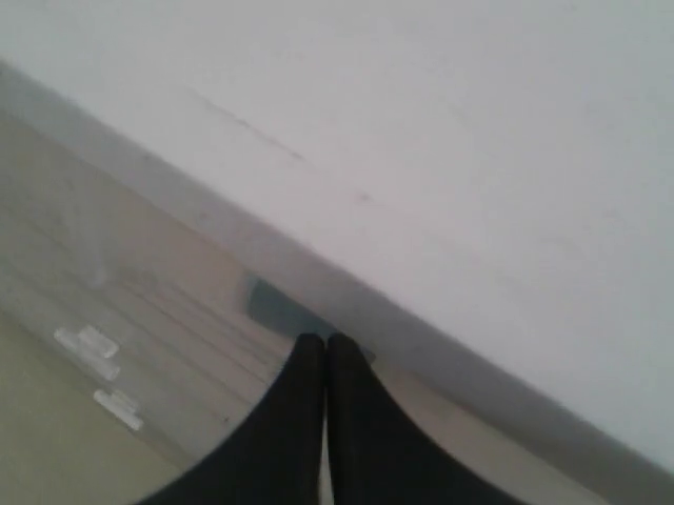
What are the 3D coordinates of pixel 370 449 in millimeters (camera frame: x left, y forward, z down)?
(-5, 72, 30)

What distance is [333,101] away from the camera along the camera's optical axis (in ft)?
0.42

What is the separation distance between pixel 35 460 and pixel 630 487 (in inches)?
11.47

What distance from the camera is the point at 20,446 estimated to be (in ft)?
0.92

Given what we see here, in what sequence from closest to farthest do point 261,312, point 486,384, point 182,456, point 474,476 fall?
1. point 474,476
2. point 486,384
3. point 261,312
4. point 182,456

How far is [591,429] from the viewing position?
0.09m

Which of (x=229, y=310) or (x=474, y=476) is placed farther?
(x=229, y=310)

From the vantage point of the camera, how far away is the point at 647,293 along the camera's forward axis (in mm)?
107

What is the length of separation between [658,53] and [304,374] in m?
0.17

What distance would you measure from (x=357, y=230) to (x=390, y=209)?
0.01 metres

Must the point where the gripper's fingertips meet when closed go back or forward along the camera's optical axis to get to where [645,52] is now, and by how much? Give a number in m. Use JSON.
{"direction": "forward", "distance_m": 0.058}

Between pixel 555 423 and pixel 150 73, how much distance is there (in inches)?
4.37

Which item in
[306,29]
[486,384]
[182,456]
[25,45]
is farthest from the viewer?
[182,456]

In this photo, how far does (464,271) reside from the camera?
0.10m

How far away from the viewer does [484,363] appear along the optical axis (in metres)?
0.09

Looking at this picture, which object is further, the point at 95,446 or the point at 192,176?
the point at 95,446

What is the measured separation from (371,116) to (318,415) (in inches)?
2.85

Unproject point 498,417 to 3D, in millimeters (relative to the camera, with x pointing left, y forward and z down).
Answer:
(-30, 96, 34)

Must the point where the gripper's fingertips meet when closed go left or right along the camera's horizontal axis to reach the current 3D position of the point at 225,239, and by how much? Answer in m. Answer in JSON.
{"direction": "left", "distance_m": 0.022}

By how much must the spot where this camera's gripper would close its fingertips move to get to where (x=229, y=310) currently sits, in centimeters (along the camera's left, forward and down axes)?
(3.6, 6.0, -0.4)

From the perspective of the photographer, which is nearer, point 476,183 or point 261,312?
point 476,183

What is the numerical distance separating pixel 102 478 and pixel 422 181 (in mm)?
258

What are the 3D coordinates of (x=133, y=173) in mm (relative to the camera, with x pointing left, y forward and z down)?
(43, 111, -12)

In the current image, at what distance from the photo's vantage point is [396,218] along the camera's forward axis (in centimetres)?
10.7

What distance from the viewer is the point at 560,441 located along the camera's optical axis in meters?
0.09

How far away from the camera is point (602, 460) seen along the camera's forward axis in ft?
0.29

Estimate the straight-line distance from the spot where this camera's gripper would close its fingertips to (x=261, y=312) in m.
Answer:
0.06
